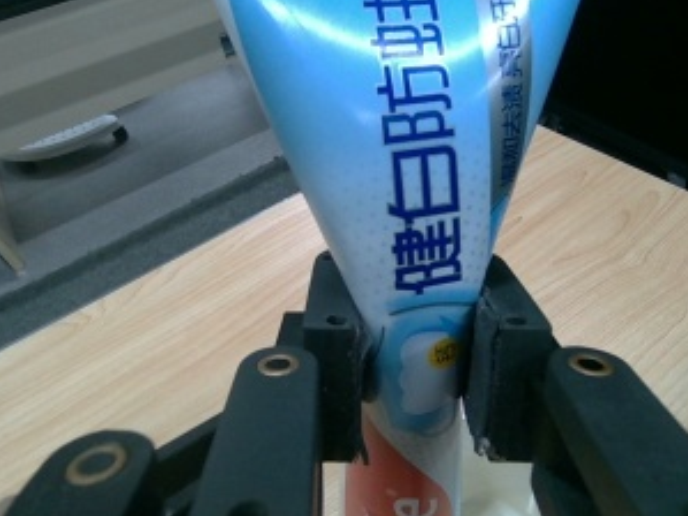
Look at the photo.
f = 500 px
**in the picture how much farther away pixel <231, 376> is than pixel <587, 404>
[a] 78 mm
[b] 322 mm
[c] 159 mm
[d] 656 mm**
[b]

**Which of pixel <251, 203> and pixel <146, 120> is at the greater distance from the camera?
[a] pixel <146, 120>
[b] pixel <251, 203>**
[a]

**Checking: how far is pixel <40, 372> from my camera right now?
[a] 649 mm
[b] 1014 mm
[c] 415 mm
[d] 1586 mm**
[c]

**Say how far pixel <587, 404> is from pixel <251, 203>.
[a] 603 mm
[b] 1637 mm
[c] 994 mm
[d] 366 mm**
[b]

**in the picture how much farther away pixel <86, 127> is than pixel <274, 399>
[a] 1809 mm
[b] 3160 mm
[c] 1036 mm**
[a]

